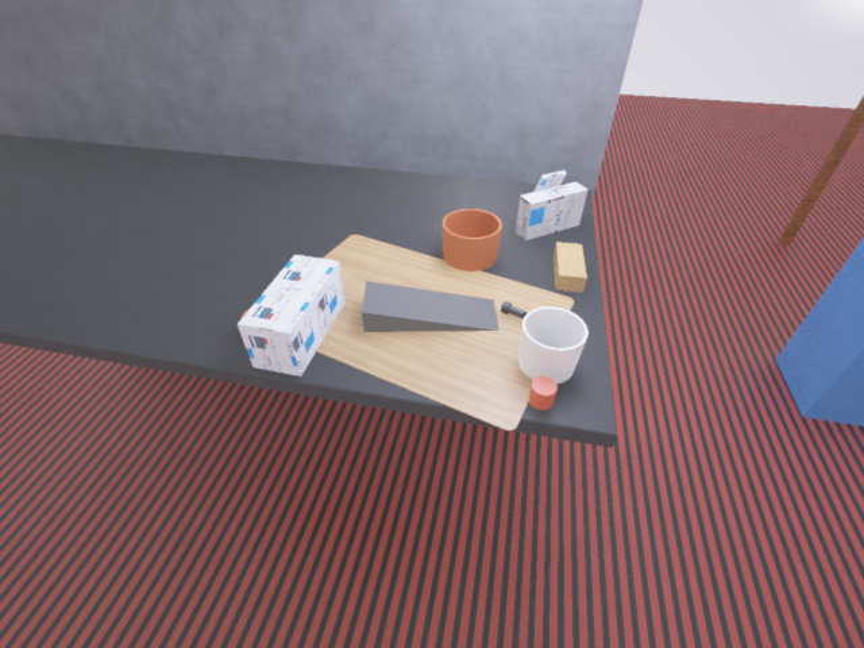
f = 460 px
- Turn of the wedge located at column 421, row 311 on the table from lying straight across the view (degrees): 1°
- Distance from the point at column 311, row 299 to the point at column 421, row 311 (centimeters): 16 cm
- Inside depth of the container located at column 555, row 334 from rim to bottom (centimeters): 6 cm
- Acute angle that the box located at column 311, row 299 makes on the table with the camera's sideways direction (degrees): 77°
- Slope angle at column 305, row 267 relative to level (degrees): 0°
